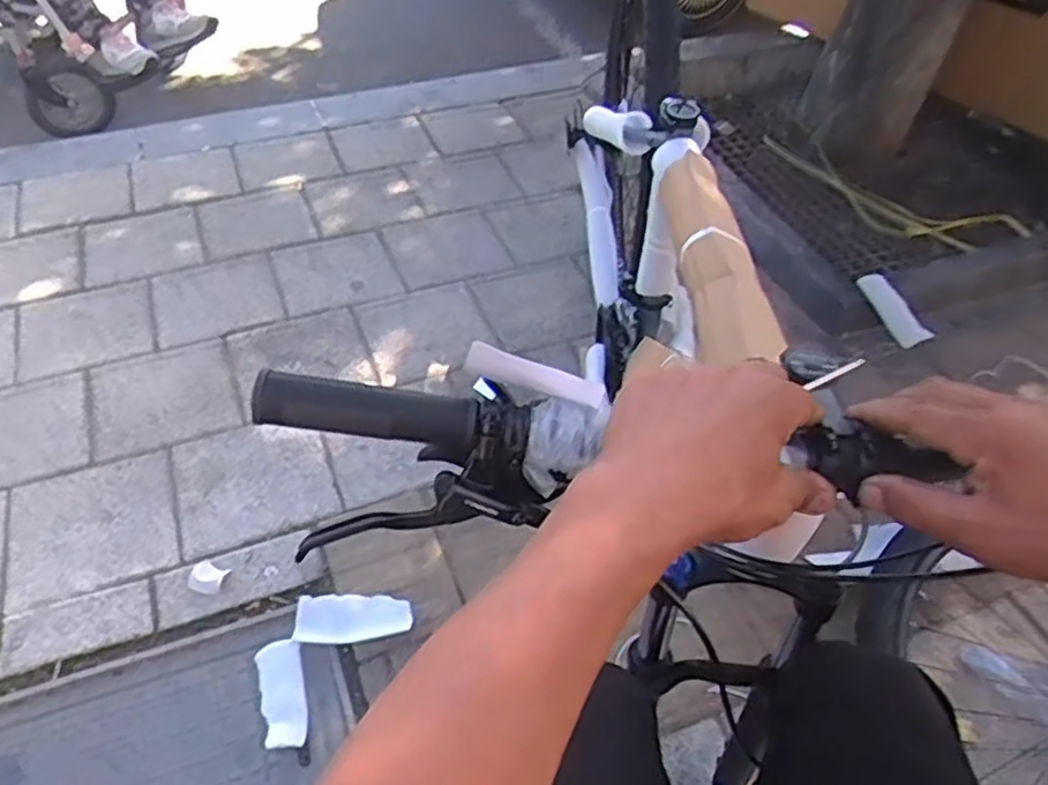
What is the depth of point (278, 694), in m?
1.103
